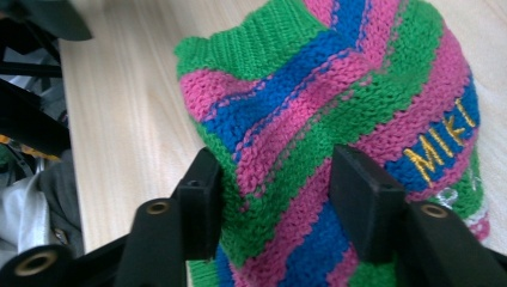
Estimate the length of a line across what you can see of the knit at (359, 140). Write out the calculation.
True size ~ 9.1 cm
Endpoints: (212, 151), (477, 132)
Size in pixels = sqrt((477 - 212)**2 + (151 - 132)**2) = 266 px
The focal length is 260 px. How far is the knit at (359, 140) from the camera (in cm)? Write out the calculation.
Distance from the camera = focal length * true size / size in pixels = 260 * 9.1 / 266 = 8.9 cm
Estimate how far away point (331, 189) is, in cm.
9.0
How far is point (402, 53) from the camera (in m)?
0.095
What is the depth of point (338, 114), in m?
0.092
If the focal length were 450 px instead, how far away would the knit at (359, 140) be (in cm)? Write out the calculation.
Distance from the camera = focal length * true size / size in pixels = 450 * 9.1 / 266 = 15.4 cm
